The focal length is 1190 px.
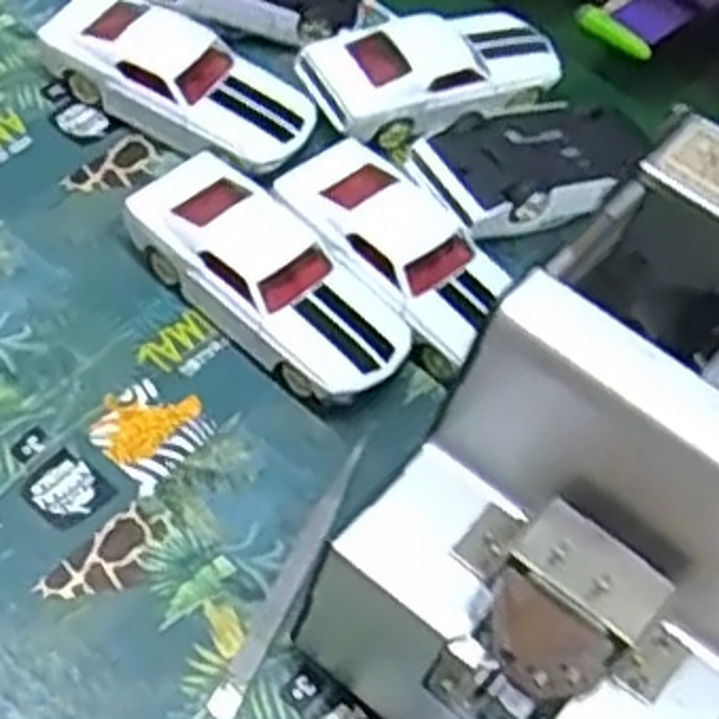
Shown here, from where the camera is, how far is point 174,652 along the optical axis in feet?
1.348

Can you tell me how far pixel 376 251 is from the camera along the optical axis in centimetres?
50.5

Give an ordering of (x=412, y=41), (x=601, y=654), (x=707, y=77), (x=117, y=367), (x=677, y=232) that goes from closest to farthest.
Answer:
1. (x=601, y=654)
2. (x=677, y=232)
3. (x=117, y=367)
4. (x=412, y=41)
5. (x=707, y=77)

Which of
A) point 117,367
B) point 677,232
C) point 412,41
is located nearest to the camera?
point 677,232

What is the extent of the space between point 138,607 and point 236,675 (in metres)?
0.044

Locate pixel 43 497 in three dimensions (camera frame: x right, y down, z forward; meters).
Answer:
(-0.119, 0.052, 0.437)

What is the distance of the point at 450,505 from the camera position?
14.83 inches

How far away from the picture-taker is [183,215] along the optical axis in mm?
493

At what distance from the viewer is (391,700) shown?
0.411m

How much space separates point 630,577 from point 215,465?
0.178m

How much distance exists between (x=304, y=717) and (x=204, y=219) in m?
0.207

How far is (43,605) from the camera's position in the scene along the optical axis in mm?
412

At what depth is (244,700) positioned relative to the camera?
404 millimetres

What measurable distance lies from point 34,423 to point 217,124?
0.558 ft

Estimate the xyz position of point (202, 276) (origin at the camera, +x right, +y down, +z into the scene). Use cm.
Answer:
(-6.4, -3.4, 48.7)

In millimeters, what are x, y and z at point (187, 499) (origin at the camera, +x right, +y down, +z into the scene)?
(-66, 54, 450)

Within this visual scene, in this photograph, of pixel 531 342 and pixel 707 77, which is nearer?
pixel 531 342

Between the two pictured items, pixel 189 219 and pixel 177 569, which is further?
pixel 189 219

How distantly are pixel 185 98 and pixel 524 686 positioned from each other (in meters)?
0.315

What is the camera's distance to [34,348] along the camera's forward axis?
478 millimetres

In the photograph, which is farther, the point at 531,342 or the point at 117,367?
the point at 117,367

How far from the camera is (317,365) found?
47.6cm

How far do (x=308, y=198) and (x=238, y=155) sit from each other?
4.5 cm
